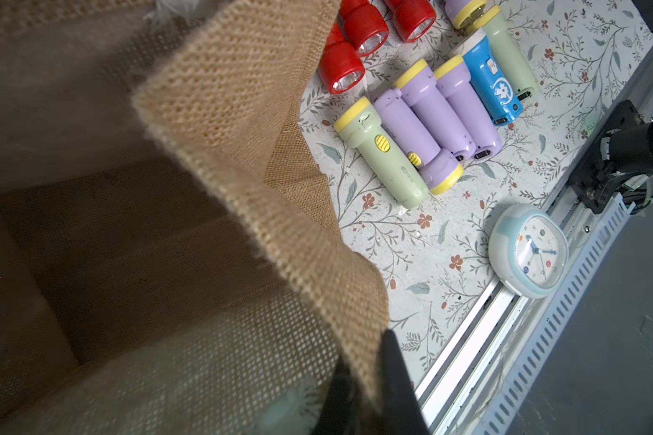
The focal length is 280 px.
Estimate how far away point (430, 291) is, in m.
0.337
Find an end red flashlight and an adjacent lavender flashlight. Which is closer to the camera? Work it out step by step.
End red flashlight: at (364, 24), depth ≈ 29.7 cm
Adjacent lavender flashlight: at (453, 76), depth ≈ 32.8 cm
Depths: 29.7 < 32.8
Closer to the camera: end red flashlight
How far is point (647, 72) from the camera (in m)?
0.510
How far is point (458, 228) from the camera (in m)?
0.357
